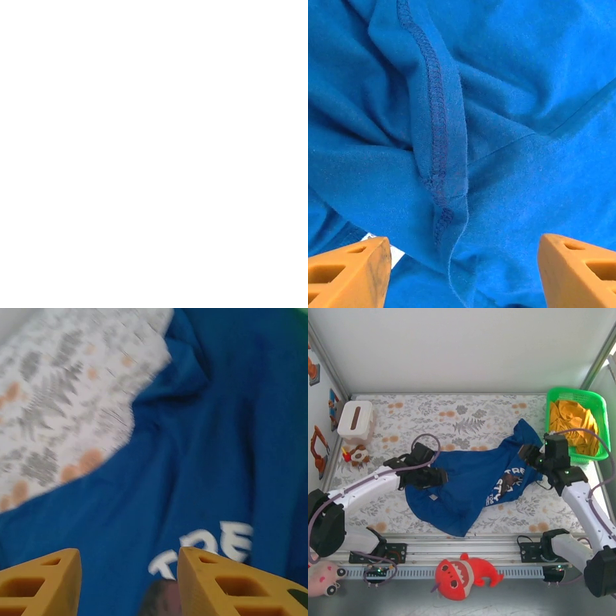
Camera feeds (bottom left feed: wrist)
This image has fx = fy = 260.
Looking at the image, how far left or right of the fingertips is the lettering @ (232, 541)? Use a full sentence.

Lining my fingers up with the lettering @ (232, 541) takes a sideways move of 3.0 inches right.

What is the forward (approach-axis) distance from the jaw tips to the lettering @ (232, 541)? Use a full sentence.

Moving straight along its axis, the tool tip reaches the level of the lettering @ (232, 541) after 3.2 inches.

